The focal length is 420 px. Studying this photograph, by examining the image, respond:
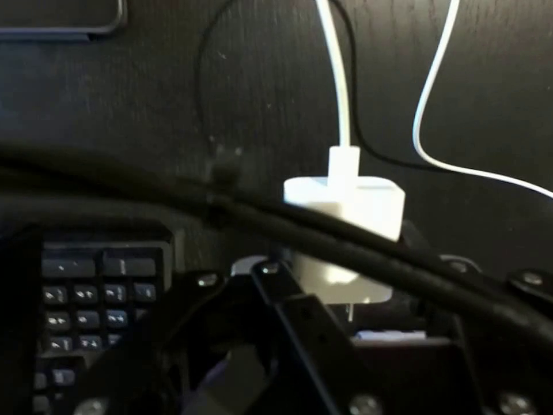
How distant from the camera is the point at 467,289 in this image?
0.11 m

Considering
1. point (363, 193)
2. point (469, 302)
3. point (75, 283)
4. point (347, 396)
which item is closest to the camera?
point (347, 396)

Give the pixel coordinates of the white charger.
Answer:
(345, 201)

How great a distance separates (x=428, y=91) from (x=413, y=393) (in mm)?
235

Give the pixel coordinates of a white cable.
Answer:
(339,86)

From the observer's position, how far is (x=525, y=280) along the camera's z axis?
0.399 ft

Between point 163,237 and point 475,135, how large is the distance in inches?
8.63

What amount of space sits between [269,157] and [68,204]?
0.14m

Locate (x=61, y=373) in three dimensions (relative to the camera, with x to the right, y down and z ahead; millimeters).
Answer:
(-142, 109, 275)

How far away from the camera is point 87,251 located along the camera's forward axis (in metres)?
0.26

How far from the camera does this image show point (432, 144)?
0.942 ft

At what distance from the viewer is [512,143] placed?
11.36 inches

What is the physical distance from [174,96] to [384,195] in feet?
0.57

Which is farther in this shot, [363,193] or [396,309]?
[396,309]

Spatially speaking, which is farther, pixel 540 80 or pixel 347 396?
pixel 540 80

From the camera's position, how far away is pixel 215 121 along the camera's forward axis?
0.28 meters

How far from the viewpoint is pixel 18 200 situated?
0.29m

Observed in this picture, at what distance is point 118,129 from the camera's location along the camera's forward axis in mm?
276

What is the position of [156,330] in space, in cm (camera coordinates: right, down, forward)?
(-2.8, 2.8, 9.7)
